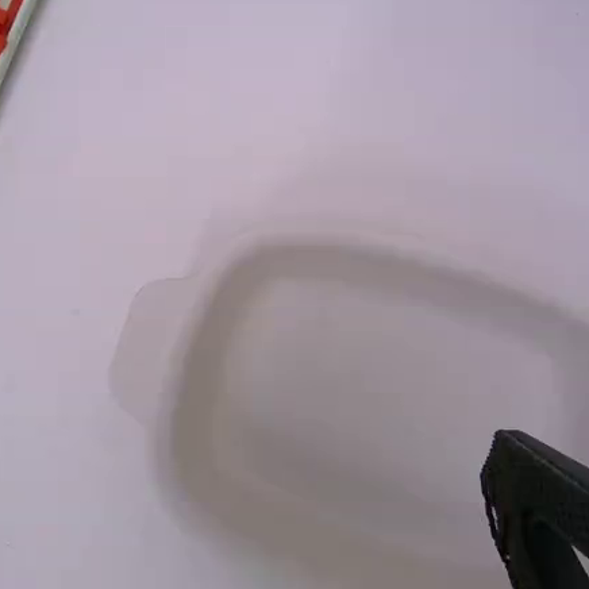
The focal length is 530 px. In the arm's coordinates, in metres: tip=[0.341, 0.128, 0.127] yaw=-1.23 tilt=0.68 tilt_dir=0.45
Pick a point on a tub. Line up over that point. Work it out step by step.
Tub: pixel (393, 388)
Going straight down, the gripper lands at: (267, 418)
Gap right in the image: about 0.060 m
Gap up in the image: about 0.014 m
Image right, in the arm's axes = (cos(yaw), sin(yaw)) = (cos(-1.23), sin(-1.23)) = (0.334, -0.942)
Image up, in the arm's axes = (-sin(yaw), cos(yaw)) = (0.942, 0.334)
Move = gap right * image right + gap up * image up = 0.060 * (0.334, -0.942) + 0.014 * (0.942, 0.334) = (0.033, -0.052) m
Target = tip + move = (0.341, 0.128) + (0.033, -0.052) = (0.374, 0.076) m
Distance to move = sqrt(0.033^2 + (-0.052)^2) = 0.062 m
Lined up before the move (within 0.02 m)? 0.062 >= 0.02, so no
